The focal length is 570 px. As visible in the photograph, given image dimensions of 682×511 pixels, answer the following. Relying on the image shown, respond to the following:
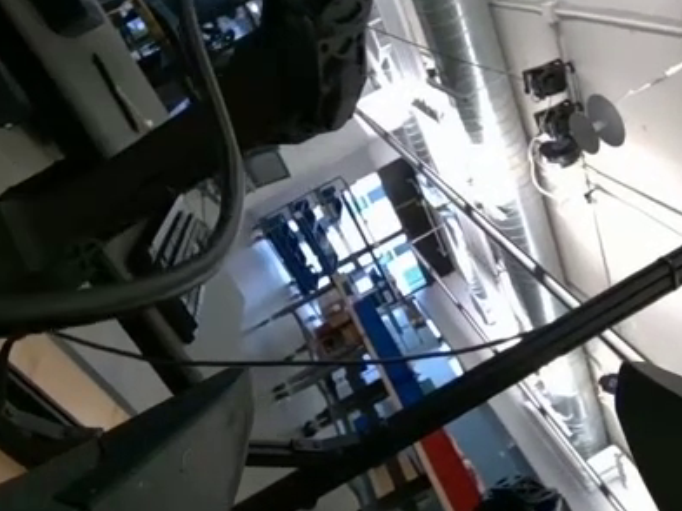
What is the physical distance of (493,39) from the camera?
13.798 feet

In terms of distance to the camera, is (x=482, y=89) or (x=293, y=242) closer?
(x=482, y=89)

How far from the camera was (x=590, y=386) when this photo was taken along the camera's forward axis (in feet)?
16.106

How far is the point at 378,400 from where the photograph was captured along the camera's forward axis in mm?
4816

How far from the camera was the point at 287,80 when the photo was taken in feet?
1.271

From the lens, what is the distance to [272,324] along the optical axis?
4.931 m

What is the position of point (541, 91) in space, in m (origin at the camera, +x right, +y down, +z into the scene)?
(1.321, -1.076, 3.662)

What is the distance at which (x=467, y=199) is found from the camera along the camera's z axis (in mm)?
5027

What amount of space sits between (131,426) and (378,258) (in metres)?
4.972

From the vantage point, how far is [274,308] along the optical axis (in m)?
4.941

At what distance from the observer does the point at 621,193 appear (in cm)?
363.1

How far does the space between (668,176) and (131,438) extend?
11.935 feet

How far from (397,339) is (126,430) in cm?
498.8

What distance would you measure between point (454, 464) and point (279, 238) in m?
2.466

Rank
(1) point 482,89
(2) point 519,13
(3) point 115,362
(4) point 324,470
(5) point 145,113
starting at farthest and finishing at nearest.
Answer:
(1) point 482,89 → (2) point 519,13 → (5) point 145,113 → (3) point 115,362 → (4) point 324,470

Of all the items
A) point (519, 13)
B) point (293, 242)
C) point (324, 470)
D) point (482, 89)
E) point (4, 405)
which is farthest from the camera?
point (293, 242)

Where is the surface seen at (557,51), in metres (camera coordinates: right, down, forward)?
(1.421, -1.335, 3.654)

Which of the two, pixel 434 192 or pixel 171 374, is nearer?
pixel 171 374

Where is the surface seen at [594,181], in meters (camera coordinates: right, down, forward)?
(1.795, -0.523, 3.900)

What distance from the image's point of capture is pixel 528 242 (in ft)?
15.418

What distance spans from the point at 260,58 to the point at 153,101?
0.827m

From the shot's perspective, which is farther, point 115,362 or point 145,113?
point 145,113

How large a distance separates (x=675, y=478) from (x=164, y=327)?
2.608ft
